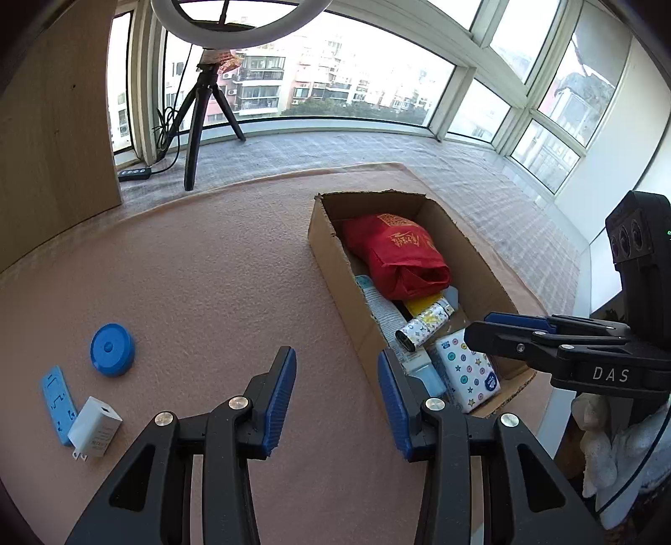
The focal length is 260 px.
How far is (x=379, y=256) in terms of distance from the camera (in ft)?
0.807

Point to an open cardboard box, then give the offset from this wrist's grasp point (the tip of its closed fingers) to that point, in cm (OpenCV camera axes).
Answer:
[325, 252], offset (-1.1, -6.8, 12.4)

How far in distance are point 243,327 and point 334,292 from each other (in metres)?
0.094

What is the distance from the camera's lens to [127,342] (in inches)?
6.65

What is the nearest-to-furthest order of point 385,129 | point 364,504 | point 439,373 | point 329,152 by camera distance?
point 364,504, point 439,373, point 329,152, point 385,129

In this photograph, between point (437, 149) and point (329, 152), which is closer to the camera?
point (329, 152)

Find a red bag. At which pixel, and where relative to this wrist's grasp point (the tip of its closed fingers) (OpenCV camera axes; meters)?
(399,256), offset (0.060, -0.063, 0.112)

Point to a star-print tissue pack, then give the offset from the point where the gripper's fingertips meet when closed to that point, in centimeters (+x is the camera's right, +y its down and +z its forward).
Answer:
(468, 373), offset (12.2, 4.7, 7.7)

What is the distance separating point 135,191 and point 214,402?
1.125 ft

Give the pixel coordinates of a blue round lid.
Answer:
(112, 349)

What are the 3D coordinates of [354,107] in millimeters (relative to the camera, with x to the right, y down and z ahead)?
(47, -487, 584)

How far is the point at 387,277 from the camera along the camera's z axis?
236mm

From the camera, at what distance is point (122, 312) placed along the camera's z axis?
0.193m

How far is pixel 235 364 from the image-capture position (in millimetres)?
202

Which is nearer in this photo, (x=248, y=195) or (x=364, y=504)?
(x=364, y=504)

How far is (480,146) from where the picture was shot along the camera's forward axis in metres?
1.036

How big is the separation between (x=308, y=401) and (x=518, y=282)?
412 millimetres

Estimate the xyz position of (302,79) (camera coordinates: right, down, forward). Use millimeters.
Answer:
(-79, -473, 448)

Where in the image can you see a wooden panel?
[55,126]

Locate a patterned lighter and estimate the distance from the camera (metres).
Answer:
(424, 327), 0.216 metres

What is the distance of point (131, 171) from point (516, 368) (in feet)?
2.080

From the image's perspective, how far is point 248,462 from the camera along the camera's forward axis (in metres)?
0.157

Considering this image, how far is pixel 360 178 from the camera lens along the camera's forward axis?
432 mm
